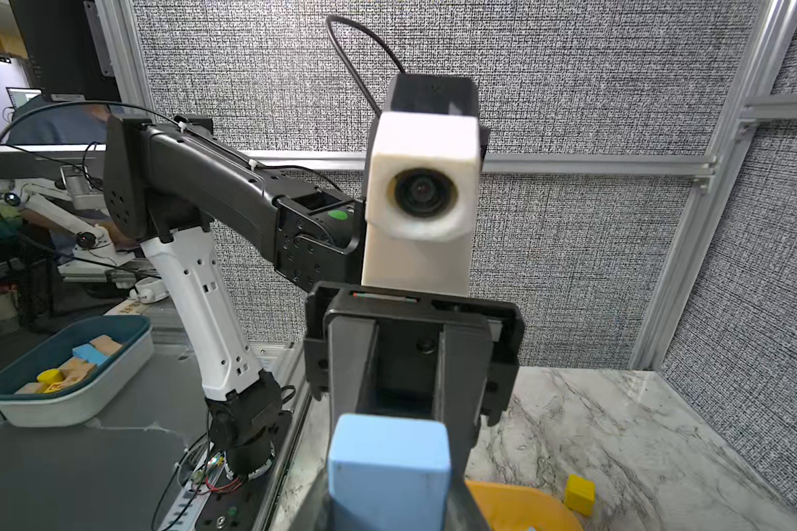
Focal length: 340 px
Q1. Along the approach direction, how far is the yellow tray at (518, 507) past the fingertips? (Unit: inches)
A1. roughly 8.4 inches

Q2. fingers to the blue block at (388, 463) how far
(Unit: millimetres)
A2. roughly 22 millimetres

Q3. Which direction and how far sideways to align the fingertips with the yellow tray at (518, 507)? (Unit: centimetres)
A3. right 16.1 centimetres

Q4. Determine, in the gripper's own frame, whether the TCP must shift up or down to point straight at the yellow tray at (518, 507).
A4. down

